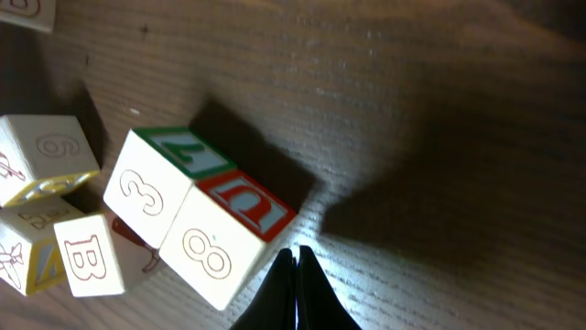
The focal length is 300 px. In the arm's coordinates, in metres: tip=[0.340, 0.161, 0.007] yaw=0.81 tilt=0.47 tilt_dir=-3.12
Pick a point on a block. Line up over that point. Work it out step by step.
Block: pixel (48, 160)
Spot straight below the gripper: (307, 251)
Offset right in the image ≈ -0.110 m
Offset up in the image ≈ 0.032 m
Image right, in the arm's axes = (cos(yaw), sin(yaw)) = (cos(0.81), sin(0.81)) = (0.689, 0.724)
Image up, in the arm's axes = (-sin(yaw), cos(yaw)) = (-0.724, 0.689)
Move = offset right × image right + offset up × image up = -0.110 × (0.689, 0.724) + 0.032 × (-0.724, 0.689) = (-0.099, -0.058) m
Goal = tip + move = (0.340, 0.161) + (-0.099, -0.058) = (0.241, 0.103) m
Distance to move = √((-0.099)² + (-0.058)²) = 0.115 m
Lined up already (within 0.02 m)? 0.115 ≥ 0.02, so no
